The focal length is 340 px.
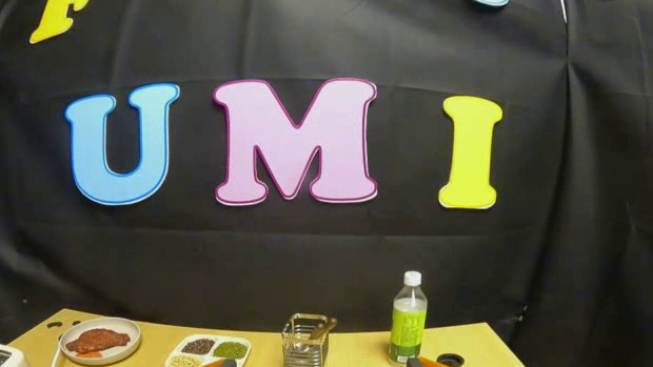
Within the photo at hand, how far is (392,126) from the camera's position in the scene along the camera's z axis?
79.5cm

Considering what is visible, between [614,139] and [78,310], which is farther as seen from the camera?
[78,310]

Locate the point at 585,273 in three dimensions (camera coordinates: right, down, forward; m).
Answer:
(0.726, 0.263, 0.736)

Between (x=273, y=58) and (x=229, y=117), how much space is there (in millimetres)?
193

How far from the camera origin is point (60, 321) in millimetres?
674

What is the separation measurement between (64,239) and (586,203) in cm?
147.1

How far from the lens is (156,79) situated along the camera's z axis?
754mm

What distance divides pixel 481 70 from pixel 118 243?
108.1 cm

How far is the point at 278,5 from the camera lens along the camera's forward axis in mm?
770

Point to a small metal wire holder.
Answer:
(305, 344)

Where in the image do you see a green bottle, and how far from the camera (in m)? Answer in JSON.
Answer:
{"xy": [407, 319], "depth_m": 0.542}

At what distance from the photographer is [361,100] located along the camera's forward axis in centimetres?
78.3

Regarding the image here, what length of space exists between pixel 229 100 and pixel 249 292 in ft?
1.736

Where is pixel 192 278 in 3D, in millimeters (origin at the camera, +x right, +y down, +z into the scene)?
(-335, 261, 778)

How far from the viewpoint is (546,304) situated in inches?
32.25

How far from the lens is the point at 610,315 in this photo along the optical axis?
24.85 inches

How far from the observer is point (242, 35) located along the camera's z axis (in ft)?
2.511
